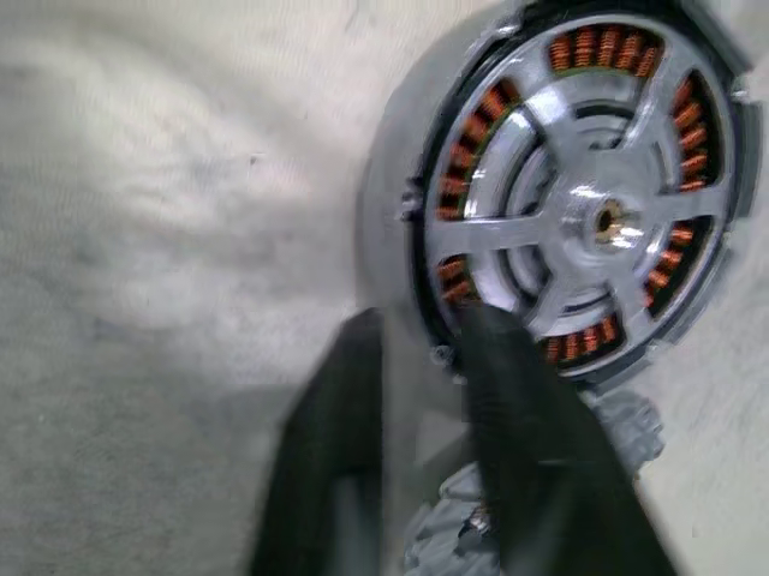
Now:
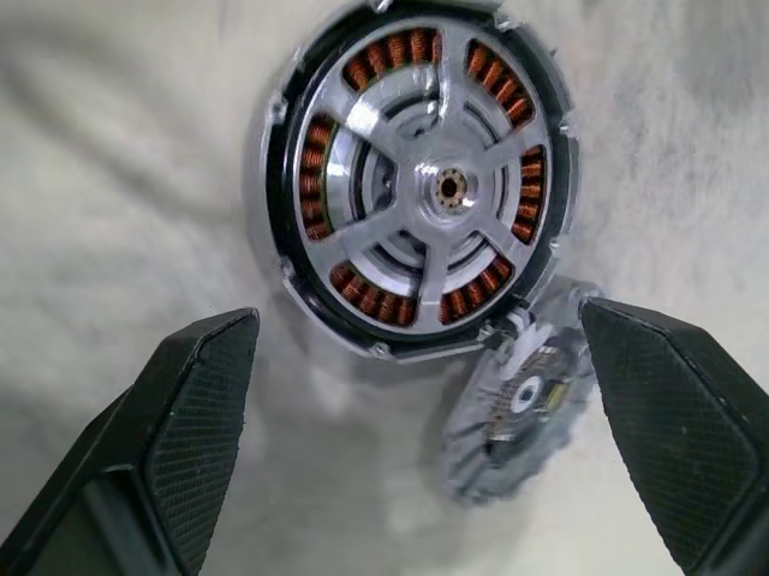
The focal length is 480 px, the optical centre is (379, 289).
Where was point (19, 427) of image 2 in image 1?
out of view
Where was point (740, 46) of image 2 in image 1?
out of view
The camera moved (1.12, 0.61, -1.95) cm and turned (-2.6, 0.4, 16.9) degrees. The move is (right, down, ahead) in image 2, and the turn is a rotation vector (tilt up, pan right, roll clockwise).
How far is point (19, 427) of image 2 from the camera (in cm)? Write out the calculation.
Match in image 1: out of view, so can't triangulate
Depth ≈ 11.0 cm
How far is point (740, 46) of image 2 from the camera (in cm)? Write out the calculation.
Match in image 1: out of view, so can't triangulate
Depth ≈ 19.5 cm
